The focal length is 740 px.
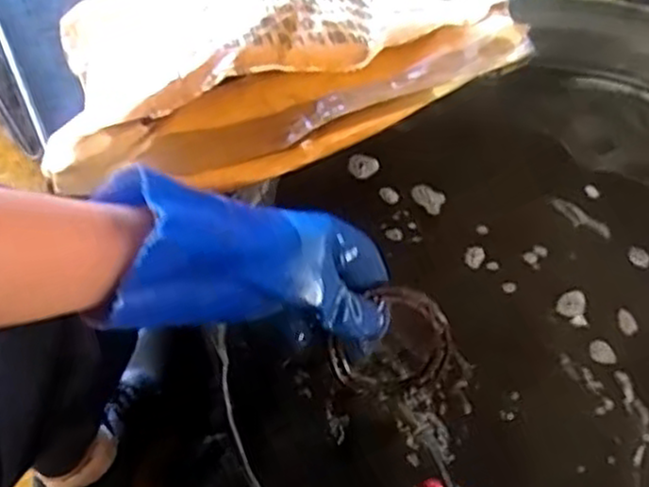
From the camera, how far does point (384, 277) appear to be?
1.836 feet

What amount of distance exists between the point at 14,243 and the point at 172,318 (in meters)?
0.107

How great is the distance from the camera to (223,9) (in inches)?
35.25

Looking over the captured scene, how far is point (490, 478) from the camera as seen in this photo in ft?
1.911

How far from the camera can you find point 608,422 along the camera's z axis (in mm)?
595

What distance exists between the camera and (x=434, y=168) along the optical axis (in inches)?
27.51

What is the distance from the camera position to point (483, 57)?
0.560m

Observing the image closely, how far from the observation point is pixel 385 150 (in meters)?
0.701

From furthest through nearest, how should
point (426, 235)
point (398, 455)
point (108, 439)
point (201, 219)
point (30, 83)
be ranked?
point (30, 83)
point (108, 439)
point (426, 235)
point (398, 455)
point (201, 219)

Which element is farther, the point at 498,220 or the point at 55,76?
the point at 55,76

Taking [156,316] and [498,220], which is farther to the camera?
[498,220]

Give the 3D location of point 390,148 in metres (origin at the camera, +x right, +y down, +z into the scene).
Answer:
(0.060, -0.089, 0.703)

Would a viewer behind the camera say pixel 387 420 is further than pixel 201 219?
Yes

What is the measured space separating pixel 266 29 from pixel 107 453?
1.473ft

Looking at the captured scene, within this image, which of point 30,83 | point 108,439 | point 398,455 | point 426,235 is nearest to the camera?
point 398,455

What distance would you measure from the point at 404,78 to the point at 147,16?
0.481 m

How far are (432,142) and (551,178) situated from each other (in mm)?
111

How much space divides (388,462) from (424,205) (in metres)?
0.232

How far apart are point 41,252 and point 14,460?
19.7cm

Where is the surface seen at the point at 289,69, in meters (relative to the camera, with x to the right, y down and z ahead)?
(-0.027, -0.132, 0.561)

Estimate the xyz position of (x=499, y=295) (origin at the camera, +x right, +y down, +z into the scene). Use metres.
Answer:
(0.146, 0.044, 0.647)

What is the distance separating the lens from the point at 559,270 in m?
0.661

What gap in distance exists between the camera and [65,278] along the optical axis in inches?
16.07
